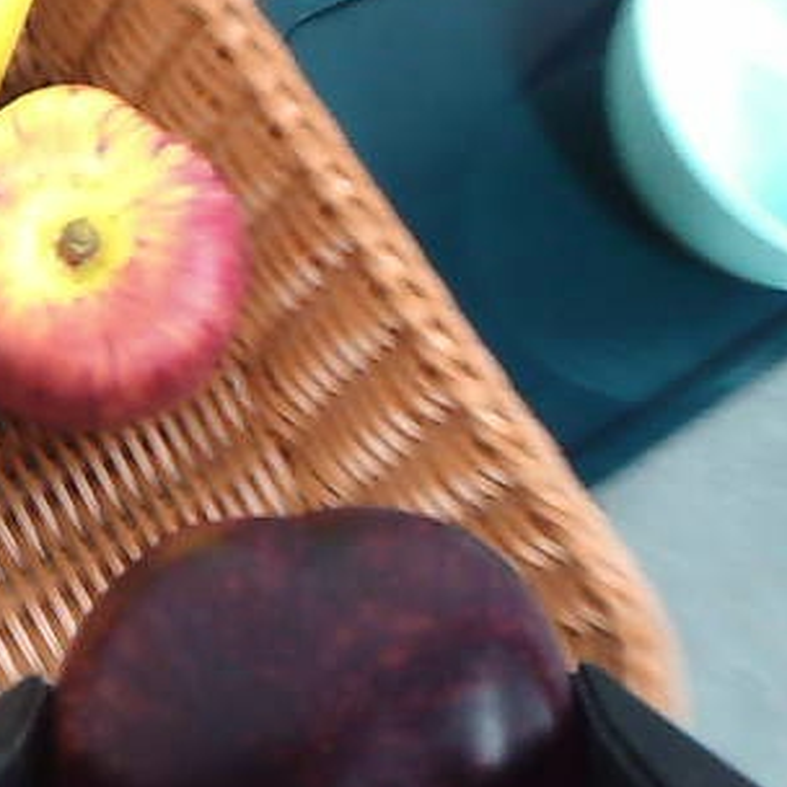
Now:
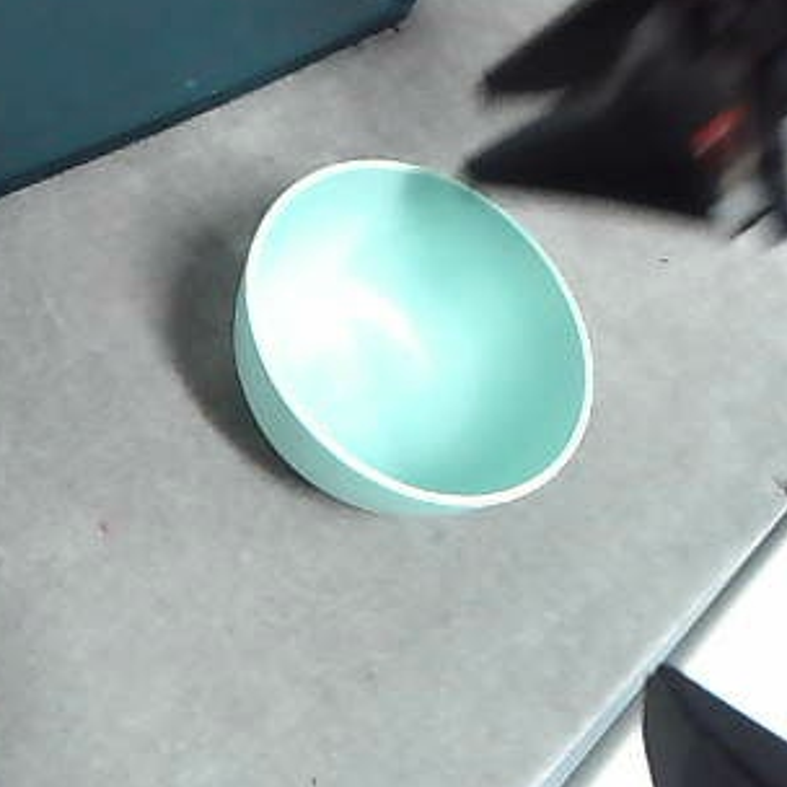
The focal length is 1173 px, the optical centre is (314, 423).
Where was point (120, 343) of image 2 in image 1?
[774, 658]
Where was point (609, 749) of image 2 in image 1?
out of view
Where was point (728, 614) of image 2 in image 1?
out of view
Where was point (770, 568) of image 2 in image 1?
out of view
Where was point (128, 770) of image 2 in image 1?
out of view
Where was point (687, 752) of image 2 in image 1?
on the gripper
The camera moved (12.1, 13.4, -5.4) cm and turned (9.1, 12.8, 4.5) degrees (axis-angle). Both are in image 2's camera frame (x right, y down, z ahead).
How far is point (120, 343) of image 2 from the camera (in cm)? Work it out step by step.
In image 1: (774, 658)
Lens distortion: small
Without the rotation = (774, 658) rotated by (-9.1, -12.8, -4.5) degrees = (528, 812)
Parallax in y = 812 - 343 = 469 px
Pixels from centre = 812 - 423 = 389 px
Depth = (focal length * move down - pixels from centre * move ahead) / parallax = (1173 * 13.4 - 389 * (-5.4)) / 469 = (15718.2 - (-2100.6)) / 469 = 17818.8 / 469 = 38.0 cm
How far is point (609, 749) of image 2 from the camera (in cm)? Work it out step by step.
In image 1: out of view, so can't triangulate
Depth by eye ~ 39.0 cm
